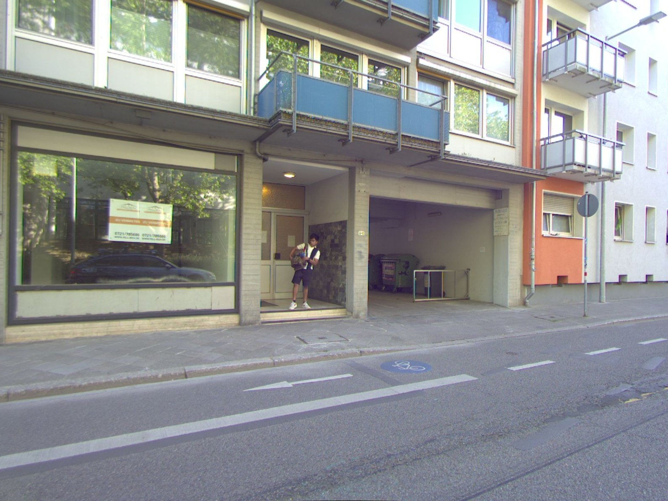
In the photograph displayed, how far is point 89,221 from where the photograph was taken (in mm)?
19207

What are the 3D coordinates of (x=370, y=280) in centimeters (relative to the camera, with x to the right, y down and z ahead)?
(149, 117, 1661)

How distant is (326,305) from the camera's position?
375 inches

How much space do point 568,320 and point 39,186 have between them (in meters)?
13.9

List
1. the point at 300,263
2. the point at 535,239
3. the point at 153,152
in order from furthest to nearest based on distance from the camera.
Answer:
1. the point at 535,239
2. the point at 300,263
3. the point at 153,152

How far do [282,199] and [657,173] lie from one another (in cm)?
1493

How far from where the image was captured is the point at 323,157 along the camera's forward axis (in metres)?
9.10

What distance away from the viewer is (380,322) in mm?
8807

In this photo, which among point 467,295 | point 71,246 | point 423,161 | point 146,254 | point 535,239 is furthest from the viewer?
point 146,254

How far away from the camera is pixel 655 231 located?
1568 cm

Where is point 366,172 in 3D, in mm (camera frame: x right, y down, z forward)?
(829, -1874, 10244)

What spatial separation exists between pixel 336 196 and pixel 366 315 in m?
2.85

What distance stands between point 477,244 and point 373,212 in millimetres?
4366

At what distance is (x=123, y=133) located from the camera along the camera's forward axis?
291 inches

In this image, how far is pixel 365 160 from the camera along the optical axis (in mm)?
9595

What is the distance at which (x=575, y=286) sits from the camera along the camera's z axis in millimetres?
13520

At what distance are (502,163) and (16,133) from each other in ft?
32.9

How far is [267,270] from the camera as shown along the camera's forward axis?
36.4 ft

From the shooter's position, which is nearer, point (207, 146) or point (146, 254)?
point (207, 146)

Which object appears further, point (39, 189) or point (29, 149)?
point (39, 189)

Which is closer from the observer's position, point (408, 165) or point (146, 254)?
point (408, 165)

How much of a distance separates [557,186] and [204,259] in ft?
35.5

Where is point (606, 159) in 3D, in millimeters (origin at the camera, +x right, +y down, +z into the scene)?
(8298, -2655, 12173)
